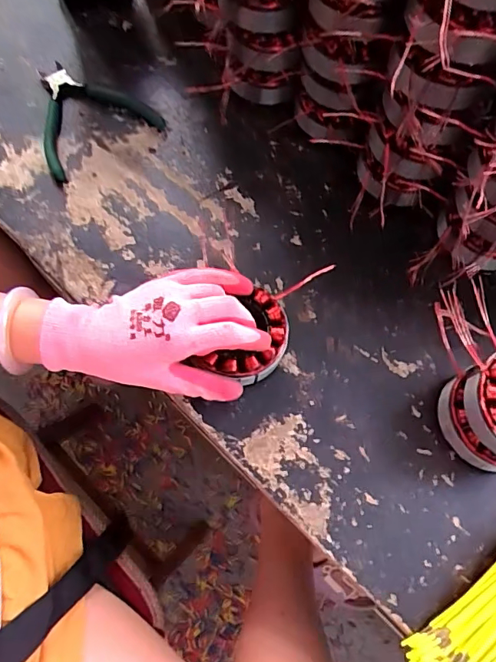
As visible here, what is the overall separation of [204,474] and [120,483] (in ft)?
0.535

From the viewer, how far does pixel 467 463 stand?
40.2 cm

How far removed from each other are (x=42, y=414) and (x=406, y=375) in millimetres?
782

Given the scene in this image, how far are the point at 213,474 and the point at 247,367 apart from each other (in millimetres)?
607

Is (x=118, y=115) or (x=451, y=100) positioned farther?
(x=118, y=115)

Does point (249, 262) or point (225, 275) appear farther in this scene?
point (249, 262)

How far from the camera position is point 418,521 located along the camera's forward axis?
386 mm

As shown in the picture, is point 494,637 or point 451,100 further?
point 451,100

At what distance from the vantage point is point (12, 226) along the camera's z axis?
46.0cm

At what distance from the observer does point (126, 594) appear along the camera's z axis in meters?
0.519

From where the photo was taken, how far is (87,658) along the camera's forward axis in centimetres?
41.2

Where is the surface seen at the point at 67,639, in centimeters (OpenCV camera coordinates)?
(-15.9, 27.1, 41.7)

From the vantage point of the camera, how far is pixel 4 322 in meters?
0.372

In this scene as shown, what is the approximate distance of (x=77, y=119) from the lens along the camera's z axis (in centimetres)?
51.8

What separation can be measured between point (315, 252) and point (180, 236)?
0.135m

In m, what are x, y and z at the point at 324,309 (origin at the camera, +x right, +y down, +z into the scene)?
(0.073, -0.021, 0.452)

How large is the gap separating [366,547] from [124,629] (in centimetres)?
25.4

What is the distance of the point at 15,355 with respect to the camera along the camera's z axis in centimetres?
37.6

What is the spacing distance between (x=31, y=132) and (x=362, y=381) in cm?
43.0

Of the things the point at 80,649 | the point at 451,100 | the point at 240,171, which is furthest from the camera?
the point at 240,171

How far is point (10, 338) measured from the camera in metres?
0.371

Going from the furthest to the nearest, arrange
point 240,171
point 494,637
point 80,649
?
1. point 240,171
2. point 80,649
3. point 494,637

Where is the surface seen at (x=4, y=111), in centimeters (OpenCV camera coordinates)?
(-26.5, -23.8, 51.5)
